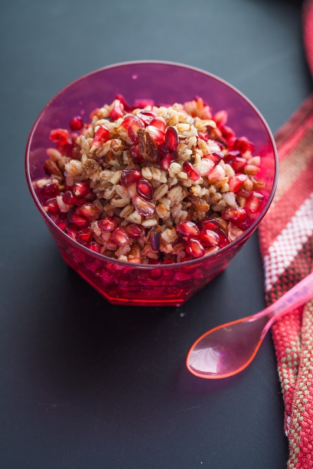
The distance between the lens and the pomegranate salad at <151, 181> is 0.299m.
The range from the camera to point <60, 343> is 0.326m.
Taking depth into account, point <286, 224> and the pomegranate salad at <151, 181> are 0.098m apart.
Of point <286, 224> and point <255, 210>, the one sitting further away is point <286, 224>.
